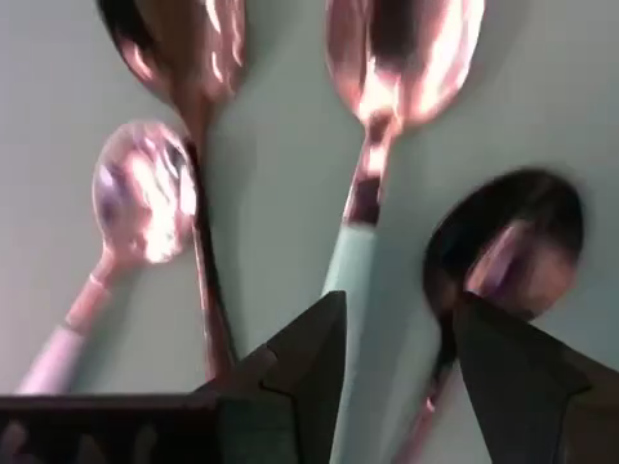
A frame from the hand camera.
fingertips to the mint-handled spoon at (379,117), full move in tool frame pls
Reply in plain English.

Approximately 0.6 centimetres to the left, 4.6 centimetres up and 2.5 centimetres forward.

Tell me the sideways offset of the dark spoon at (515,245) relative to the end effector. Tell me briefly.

Looks like 3.4 centimetres to the right.

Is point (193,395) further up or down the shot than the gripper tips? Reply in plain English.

Point (193,395) is further down in the shot.

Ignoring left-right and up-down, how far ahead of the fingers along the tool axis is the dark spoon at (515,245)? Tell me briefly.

It's 1.6 centimetres.

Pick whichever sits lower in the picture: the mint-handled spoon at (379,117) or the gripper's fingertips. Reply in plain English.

The gripper's fingertips are lower in the picture.

